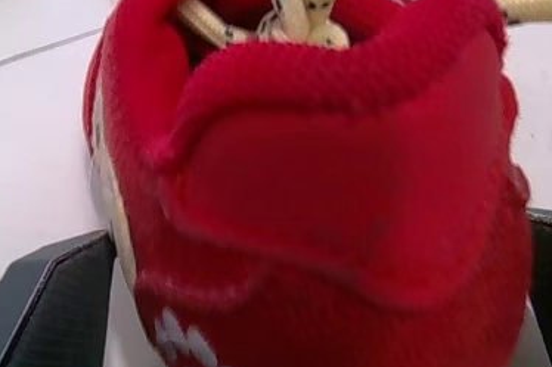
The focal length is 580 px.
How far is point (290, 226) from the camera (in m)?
0.062
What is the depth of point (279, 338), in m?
0.065
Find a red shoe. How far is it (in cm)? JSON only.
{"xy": [322, 230], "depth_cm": 6.1}
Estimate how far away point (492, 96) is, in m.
0.062
